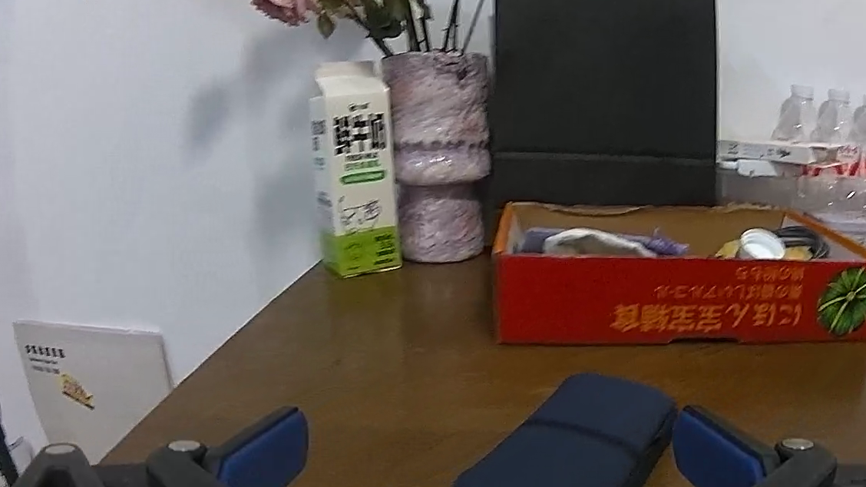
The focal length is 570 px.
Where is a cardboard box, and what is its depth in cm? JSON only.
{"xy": [696, 296], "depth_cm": 40.8}
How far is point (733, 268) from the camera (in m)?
0.40
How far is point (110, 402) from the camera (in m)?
0.88
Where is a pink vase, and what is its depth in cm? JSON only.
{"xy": [441, 137], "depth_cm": 61.0}
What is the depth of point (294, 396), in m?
0.36
